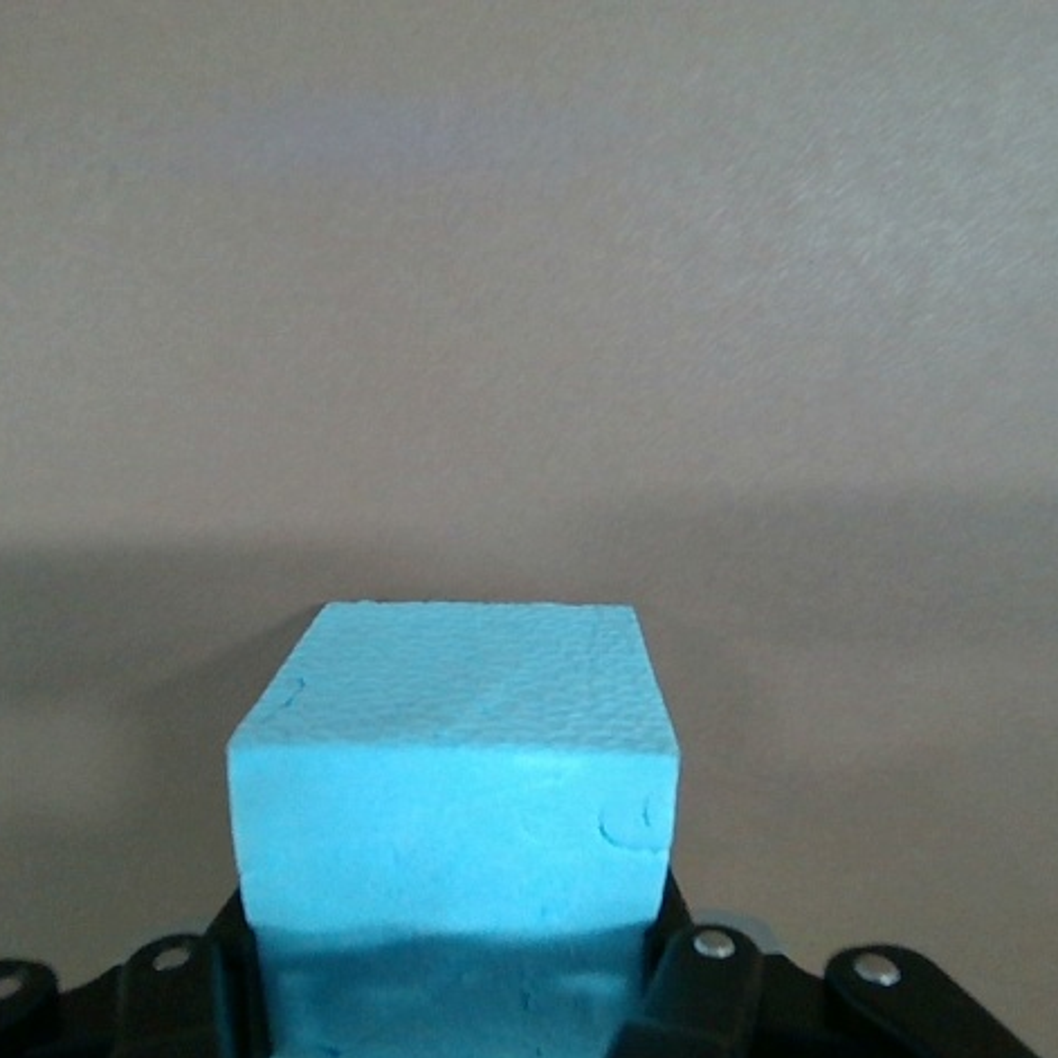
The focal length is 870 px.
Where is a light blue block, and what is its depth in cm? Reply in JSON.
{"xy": [457, 769], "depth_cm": 10.8}
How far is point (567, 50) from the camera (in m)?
0.157
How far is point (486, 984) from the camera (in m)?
0.117
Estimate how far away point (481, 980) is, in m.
0.117
